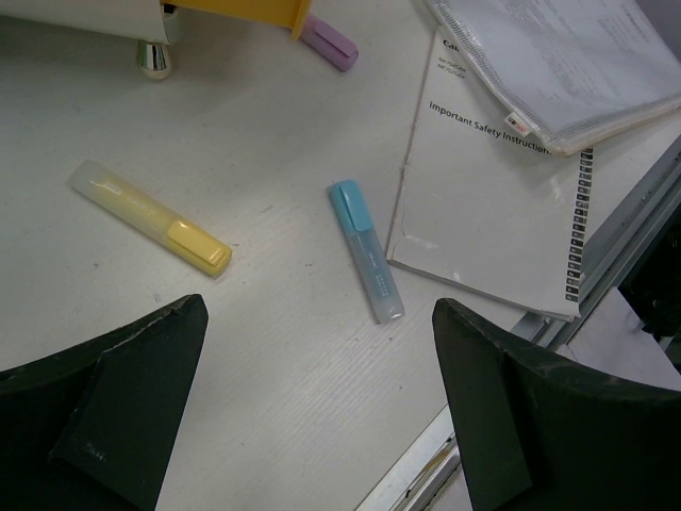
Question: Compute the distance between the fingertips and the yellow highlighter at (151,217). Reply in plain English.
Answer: From the end effector fingertips to the yellow highlighter at (151,217) it is 18 centimeters.

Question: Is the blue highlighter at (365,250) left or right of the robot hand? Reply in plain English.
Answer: In this image, the blue highlighter at (365,250) sits on the gripper's right.

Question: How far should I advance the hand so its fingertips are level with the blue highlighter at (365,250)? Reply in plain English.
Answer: Only counting the approach direction, the blue highlighter at (365,250) is forward of the fingertip plane by 13 centimeters.

